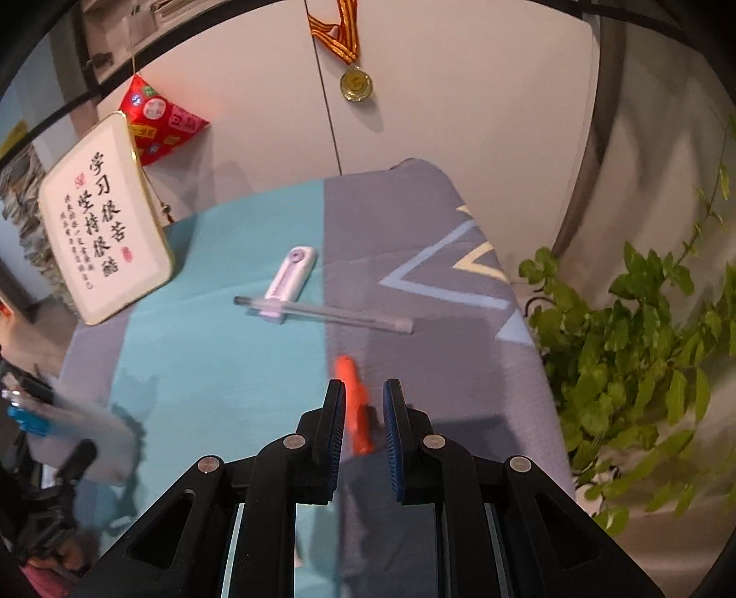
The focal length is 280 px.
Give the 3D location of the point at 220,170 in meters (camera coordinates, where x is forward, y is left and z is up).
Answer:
(0.483, 0.305, 0.303)

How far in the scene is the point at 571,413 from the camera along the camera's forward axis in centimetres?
26.4

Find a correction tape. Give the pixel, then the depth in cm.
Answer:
(292, 276), 23.6 cm

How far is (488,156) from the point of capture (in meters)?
0.46

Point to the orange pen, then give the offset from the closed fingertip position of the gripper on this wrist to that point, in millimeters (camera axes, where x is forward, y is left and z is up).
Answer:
[354, 400], offset (43, 8, -18)

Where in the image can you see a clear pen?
[322, 313]

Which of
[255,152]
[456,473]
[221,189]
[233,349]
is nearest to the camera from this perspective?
[456,473]

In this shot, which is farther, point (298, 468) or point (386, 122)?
point (386, 122)

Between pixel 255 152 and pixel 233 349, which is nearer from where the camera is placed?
pixel 233 349

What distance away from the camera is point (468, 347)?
19.4 centimetres

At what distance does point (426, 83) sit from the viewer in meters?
0.36

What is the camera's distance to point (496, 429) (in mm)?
157

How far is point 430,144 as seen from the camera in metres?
0.46

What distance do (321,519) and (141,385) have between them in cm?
21.1

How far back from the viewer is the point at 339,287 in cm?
24.0

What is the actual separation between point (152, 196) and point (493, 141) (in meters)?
0.77

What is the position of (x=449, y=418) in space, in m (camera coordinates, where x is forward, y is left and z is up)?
(0.167, -0.054, -0.067)

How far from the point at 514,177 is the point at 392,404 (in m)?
0.60

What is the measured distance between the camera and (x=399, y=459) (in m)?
0.07

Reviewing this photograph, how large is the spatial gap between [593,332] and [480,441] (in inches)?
9.96

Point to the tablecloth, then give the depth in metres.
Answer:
(221, 368), 0.210 metres
